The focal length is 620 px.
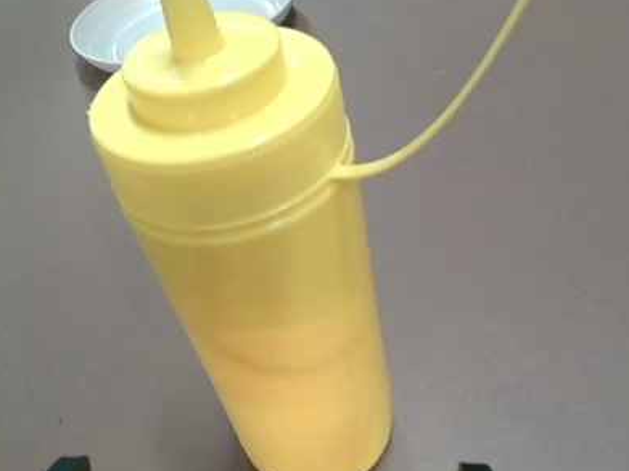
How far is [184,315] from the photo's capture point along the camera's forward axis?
174 mm

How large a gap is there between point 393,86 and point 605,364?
24.9cm

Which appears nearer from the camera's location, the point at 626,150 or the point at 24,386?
the point at 24,386

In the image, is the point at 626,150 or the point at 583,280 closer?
the point at 583,280

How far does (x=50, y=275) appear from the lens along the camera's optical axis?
0.36 m

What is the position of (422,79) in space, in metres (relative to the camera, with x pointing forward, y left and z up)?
(0.439, -0.076, 0.109)

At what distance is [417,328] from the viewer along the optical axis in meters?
0.29

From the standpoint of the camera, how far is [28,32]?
621mm

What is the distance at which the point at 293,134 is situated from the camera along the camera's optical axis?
0.13m

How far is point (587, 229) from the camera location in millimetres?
313

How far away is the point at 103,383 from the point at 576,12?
423 mm

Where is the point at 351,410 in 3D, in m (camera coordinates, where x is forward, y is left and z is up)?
(0.209, -0.013, -0.059)

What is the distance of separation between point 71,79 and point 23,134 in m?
0.08

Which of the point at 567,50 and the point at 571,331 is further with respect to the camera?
the point at 567,50

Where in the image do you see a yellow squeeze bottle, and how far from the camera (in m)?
(254,266), 0.147 m

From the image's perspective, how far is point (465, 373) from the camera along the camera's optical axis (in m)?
0.27

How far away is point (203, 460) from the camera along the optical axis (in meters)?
0.26

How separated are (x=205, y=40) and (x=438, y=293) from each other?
0.645 feet
